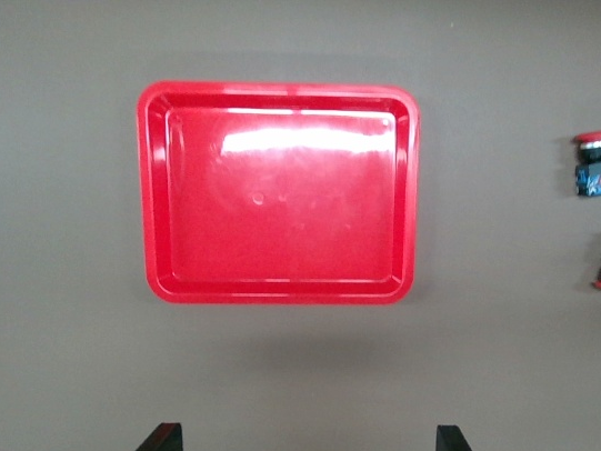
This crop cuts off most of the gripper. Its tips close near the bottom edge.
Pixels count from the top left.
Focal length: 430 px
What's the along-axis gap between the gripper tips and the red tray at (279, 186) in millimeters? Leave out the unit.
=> 392
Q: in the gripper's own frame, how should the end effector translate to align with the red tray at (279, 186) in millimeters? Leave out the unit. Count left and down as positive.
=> (64, -136)
